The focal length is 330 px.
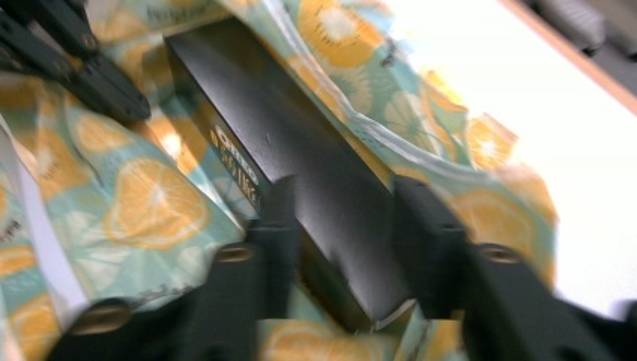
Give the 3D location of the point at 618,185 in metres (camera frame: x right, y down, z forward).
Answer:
(0.259, 0.004, 0.278)

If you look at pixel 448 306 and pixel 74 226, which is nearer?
pixel 448 306

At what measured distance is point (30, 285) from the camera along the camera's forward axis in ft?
0.507

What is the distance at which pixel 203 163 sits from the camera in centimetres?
20.5

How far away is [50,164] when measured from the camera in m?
0.152

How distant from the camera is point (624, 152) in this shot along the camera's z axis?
30.2cm

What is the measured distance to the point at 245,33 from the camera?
0.635ft

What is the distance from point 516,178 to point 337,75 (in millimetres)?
105

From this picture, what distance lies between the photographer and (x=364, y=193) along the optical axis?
0.518 feet

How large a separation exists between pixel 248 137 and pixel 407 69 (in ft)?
0.294

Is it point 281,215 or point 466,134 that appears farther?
point 466,134

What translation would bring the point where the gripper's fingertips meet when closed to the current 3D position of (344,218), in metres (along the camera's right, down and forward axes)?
(0.004, 0.009, 0.037)

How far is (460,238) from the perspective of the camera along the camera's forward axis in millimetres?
74

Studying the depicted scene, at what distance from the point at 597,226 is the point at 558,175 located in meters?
0.047

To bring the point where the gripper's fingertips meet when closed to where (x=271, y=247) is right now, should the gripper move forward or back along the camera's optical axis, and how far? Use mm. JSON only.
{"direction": "back", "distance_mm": 35}

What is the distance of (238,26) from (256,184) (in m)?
0.099

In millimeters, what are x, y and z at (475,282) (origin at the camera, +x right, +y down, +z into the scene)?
(32, 20, 66)

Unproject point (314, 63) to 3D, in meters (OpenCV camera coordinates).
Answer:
(-0.001, -0.067, 0.185)

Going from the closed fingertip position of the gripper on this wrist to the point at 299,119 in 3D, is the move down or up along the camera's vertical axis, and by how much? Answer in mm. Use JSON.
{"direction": "up", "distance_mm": 41}

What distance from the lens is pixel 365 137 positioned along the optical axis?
0.174m

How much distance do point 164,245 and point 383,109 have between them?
0.412ft

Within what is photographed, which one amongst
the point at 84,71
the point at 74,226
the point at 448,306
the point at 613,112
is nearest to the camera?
the point at 448,306

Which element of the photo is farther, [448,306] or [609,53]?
[609,53]

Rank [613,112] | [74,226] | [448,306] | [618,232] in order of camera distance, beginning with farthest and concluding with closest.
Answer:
[613,112] > [618,232] > [74,226] > [448,306]

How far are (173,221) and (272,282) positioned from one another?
0.083 metres

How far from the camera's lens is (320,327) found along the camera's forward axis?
14.8 centimetres

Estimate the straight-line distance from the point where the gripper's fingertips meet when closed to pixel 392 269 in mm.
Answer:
49
